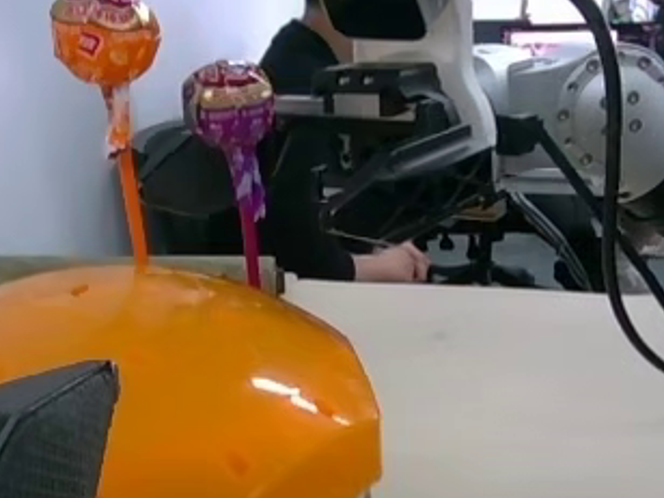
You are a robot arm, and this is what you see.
Q1. Could you check which is nearer to the camera, the spot at (50,292) or the spot at (473,134)? Answer in JSON.
A1. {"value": "spot at (50,292)"}

Q2. Could you check which is nearer to the camera, the spot at (177,160) or the spot at (492,98)? Answer in JSON.
A2. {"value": "spot at (177,160)"}

Q3. Could you check which is nearer to the camera, the spot at (111,302) or the spot at (348,147)? Answer in JSON.
A3. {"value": "spot at (111,302)"}

Q4. what depth is the spot at (438,130) at
Measure in m. Answer in JSON.
A4. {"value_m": 0.294}

Q5. What is the Euclidean distance between the spot at (177,160) and the spot at (50,292) in m? Answer in JSON.
A5. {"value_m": 0.096}

